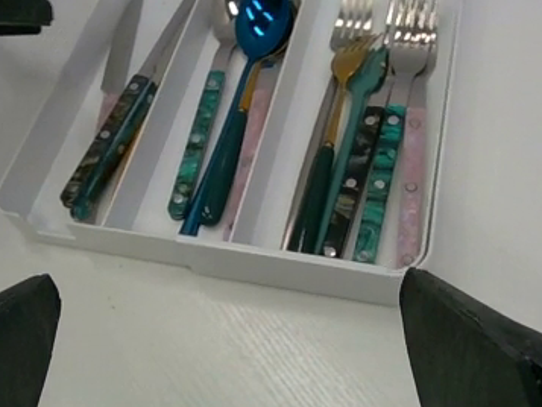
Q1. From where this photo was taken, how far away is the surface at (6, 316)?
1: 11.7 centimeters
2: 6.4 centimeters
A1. 1

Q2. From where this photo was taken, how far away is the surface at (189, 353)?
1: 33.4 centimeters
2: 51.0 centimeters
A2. 1

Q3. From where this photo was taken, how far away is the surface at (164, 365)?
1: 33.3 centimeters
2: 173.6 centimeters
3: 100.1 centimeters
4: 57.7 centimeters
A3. 1

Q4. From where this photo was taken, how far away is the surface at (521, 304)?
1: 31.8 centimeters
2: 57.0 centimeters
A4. 1

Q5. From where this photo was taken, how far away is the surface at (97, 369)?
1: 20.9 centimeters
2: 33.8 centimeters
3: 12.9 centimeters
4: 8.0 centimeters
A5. 2

